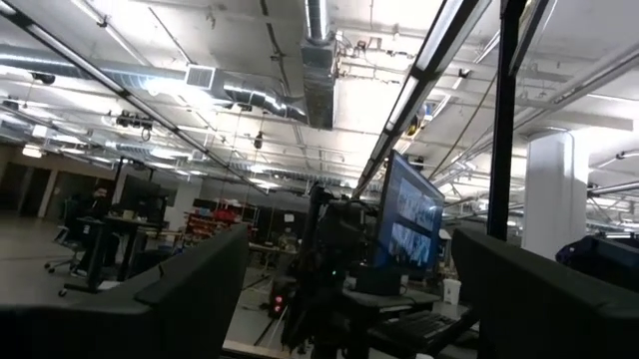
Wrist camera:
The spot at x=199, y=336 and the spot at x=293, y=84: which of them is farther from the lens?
the spot at x=293, y=84
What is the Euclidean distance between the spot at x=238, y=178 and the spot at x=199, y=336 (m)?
4.75 meters
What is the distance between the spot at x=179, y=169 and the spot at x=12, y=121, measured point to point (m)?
2.30 meters
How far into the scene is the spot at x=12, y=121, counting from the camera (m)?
4.37 meters
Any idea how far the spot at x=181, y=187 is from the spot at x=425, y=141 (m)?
3.34 meters
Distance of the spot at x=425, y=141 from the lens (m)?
3.96 meters
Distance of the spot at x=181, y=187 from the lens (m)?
4.50 meters
